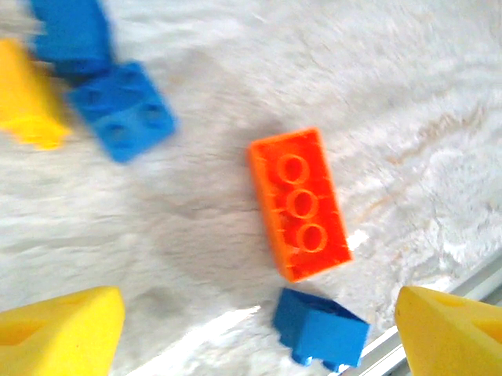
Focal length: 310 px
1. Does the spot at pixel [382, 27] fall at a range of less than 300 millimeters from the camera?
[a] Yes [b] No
a
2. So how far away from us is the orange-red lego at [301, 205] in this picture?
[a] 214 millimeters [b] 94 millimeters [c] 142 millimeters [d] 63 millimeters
c
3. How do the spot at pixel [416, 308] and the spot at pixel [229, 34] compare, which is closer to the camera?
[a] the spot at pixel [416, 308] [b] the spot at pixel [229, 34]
a
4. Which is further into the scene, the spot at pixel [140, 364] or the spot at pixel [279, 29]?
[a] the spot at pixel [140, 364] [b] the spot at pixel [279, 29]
b
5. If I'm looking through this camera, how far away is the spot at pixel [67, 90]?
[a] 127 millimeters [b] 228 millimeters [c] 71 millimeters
a
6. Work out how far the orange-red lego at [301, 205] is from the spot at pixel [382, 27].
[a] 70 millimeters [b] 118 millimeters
b
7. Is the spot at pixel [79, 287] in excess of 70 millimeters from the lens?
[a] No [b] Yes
b
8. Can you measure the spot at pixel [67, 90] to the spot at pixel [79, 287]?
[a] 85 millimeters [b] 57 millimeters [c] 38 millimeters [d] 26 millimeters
a
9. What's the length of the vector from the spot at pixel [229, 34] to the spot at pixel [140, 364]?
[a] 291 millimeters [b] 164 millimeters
b
